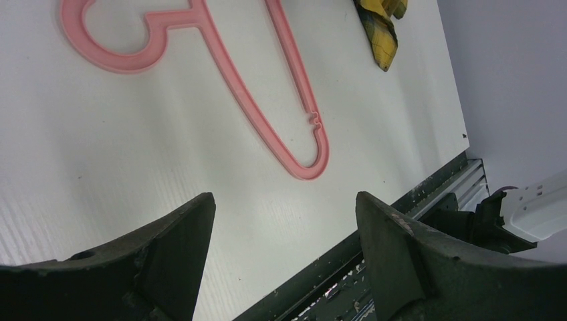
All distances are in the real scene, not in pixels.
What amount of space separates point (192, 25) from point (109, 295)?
28.2cm

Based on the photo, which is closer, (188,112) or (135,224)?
(135,224)

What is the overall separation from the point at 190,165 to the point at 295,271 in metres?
0.17

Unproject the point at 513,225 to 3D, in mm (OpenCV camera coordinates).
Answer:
(316, 90, 401)

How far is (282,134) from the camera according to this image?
0.34 meters

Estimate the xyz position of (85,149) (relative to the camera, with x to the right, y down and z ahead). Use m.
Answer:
(-0.157, -0.009, 0.221)

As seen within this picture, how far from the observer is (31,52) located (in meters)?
0.21

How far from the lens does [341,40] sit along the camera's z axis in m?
0.43

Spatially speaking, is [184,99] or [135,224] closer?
[135,224]

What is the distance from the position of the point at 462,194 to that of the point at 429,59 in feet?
1.00

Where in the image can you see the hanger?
(239, 82)

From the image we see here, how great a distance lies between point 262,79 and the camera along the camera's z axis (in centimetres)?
33.3

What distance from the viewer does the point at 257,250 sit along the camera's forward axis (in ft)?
1.01

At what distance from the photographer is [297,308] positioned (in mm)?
335

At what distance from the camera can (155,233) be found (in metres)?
0.09

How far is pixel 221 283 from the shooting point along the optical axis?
28.0 centimetres

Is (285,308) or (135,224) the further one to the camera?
(285,308)

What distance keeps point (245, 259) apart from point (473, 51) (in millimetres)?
710
